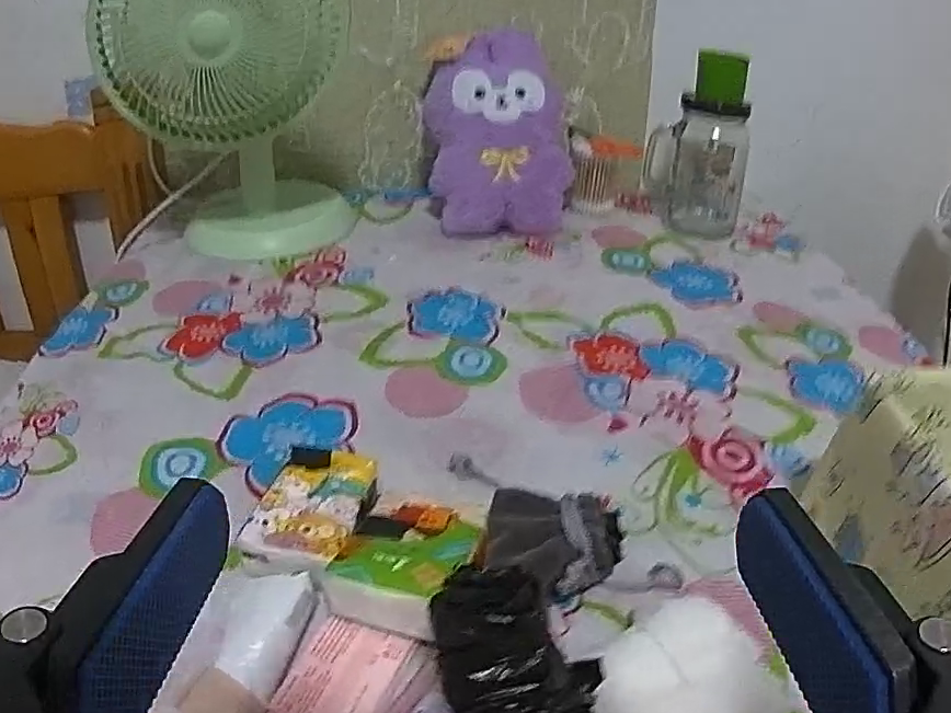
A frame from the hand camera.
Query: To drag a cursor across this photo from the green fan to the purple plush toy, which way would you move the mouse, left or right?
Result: right
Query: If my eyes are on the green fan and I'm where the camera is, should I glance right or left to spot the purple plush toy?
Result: right
